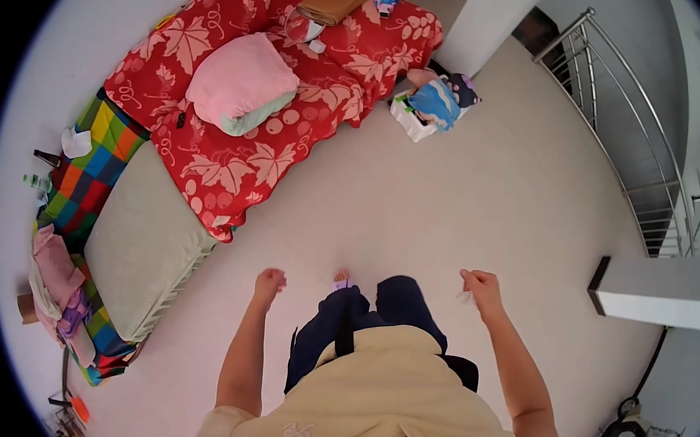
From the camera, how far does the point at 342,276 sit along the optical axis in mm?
1324

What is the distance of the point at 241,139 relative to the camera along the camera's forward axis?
3.178 feet

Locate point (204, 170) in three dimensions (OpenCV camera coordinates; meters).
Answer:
(-0.631, -0.210, 0.961)

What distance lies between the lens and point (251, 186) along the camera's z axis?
1022 millimetres

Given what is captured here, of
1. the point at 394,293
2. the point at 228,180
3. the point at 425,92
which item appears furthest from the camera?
the point at 425,92

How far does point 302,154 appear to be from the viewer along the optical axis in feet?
3.852

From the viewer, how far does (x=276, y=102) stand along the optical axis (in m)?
0.946

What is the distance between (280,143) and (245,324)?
0.768 m

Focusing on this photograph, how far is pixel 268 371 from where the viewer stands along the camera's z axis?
4.144 feet

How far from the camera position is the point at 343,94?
40.43 inches

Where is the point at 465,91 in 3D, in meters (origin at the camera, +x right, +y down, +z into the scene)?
(0.605, -0.699, 1.162)

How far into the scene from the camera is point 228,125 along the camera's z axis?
831 mm

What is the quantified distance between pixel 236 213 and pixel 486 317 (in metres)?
1.049

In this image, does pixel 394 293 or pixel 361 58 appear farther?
pixel 361 58

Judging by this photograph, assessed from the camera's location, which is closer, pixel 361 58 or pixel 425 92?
pixel 361 58

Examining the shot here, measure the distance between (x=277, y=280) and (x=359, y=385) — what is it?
1.203 feet

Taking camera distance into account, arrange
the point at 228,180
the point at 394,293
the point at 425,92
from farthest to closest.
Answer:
the point at 425,92
the point at 228,180
the point at 394,293

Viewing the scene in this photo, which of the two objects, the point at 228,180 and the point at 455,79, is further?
the point at 455,79

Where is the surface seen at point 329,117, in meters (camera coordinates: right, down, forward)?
(-0.100, -0.453, 1.085)

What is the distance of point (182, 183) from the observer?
946 millimetres

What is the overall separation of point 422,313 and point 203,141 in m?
1.105

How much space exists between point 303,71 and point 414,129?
66.8 centimetres

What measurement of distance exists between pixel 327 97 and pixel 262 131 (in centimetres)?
30.6
